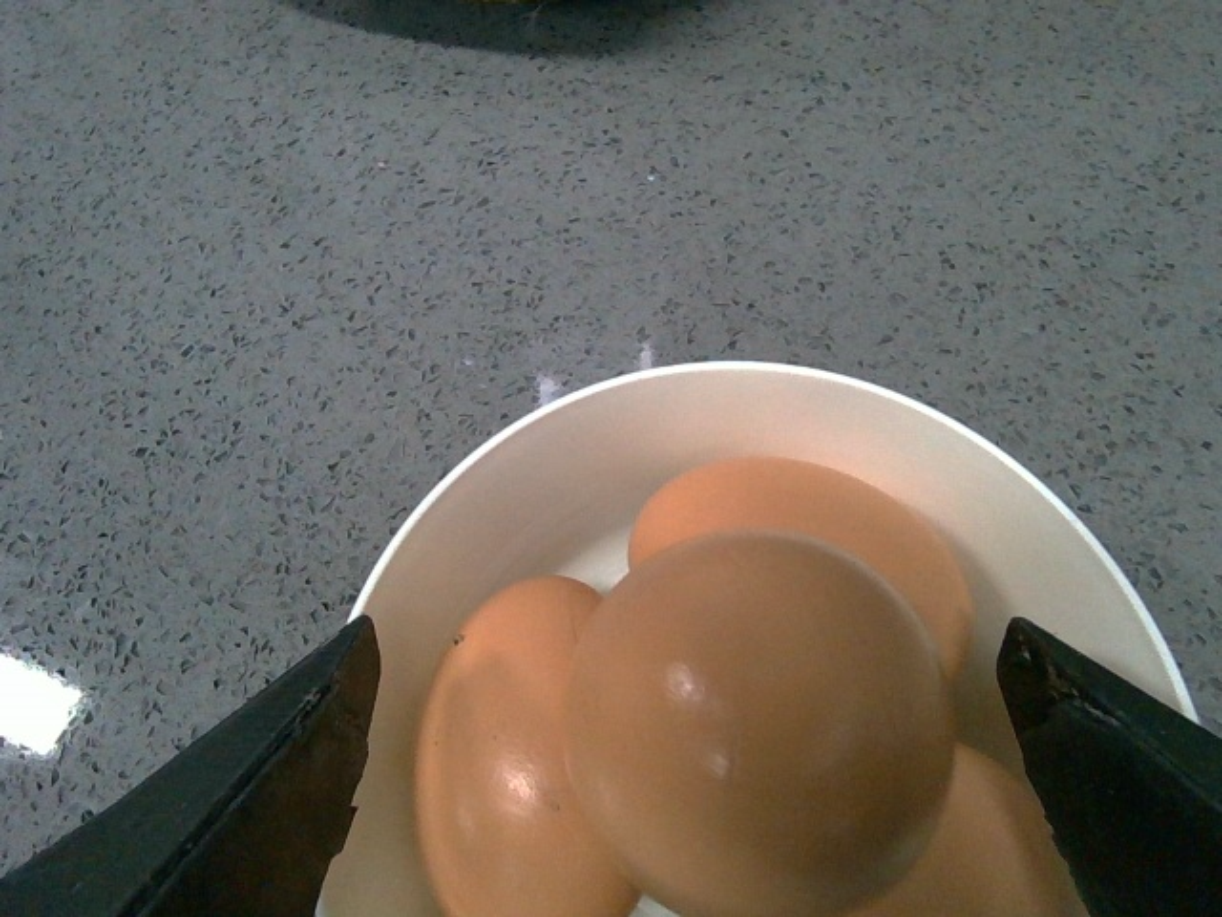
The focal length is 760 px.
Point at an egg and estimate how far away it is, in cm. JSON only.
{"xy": [760, 730], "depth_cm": 6.8}
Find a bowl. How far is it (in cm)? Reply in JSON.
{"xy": [545, 501], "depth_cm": 12.7}
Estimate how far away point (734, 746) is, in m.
0.068
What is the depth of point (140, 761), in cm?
14.9
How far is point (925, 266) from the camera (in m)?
0.185
